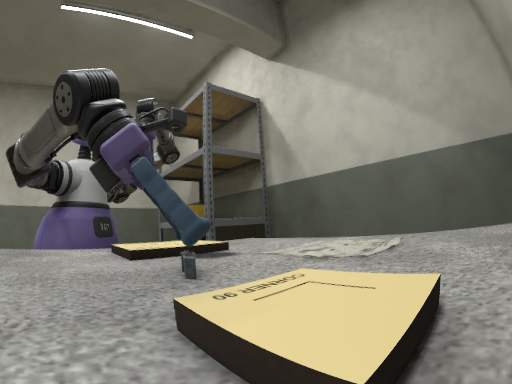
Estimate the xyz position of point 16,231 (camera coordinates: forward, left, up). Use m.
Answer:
(1.726, 2.533, -0.418)

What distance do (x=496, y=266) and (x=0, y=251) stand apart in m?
0.786

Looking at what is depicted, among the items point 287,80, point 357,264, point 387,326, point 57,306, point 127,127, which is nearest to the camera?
point 387,326

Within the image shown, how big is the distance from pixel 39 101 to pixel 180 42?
6.115 feet

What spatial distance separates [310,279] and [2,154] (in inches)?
127.27

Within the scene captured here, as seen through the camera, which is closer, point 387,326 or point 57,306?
point 387,326

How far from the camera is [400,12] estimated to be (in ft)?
2.940

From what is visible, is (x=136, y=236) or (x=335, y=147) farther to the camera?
(x=136, y=236)

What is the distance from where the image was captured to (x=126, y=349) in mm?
83

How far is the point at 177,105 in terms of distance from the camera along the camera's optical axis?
9.924ft

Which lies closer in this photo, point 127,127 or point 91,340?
point 91,340

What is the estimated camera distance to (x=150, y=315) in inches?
5.08

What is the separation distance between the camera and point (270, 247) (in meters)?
0.516

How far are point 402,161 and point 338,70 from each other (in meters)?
0.633

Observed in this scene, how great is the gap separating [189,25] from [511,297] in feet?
5.498

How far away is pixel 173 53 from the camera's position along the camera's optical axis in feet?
6.956

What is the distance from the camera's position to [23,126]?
6.087ft

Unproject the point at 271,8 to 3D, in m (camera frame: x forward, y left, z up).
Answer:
(1.512, -0.117, 1.383)

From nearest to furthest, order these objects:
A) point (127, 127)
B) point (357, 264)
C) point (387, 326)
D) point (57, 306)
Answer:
point (387, 326) < point (57, 306) < point (127, 127) < point (357, 264)

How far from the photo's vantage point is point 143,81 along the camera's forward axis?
252.0 centimetres

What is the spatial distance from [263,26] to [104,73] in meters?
1.532

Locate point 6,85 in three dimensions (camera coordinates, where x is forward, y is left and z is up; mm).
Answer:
(1664, 2964, 1265)

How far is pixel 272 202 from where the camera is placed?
1605 mm
